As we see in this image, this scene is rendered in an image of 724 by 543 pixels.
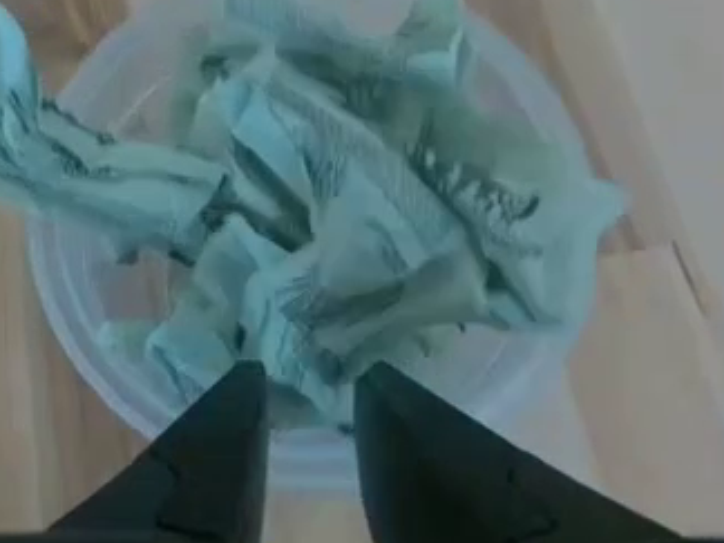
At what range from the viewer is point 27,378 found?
16.7 cm

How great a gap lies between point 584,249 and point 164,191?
0.072m

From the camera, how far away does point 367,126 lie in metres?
0.126

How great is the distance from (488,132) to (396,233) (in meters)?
0.029

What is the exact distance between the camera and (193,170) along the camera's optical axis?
0.123m

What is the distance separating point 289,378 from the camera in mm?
118

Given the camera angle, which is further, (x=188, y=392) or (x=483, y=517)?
(x=188, y=392)

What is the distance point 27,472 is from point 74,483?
0.012 meters

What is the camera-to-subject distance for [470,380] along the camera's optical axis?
0.127m

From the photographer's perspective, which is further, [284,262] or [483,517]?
[284,262]

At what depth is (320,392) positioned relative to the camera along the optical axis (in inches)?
4.73

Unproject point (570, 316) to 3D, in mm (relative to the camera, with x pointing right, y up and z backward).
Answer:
(33, -7, -125)

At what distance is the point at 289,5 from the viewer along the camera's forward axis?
0.136 meters

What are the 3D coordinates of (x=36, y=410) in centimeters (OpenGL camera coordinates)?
(-7.8, -3.4, -16.5)

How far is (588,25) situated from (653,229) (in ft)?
0.211

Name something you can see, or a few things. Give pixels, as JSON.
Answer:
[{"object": "clear cup", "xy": [83, 338]}]

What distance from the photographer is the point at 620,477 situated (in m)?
0.182
